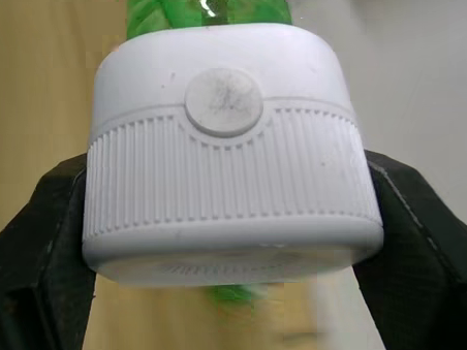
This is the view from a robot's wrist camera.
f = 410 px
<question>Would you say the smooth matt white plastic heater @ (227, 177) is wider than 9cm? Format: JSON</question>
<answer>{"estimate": false}</answer>
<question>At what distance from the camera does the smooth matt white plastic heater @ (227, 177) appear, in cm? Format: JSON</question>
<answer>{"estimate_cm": 6.3}</answer>
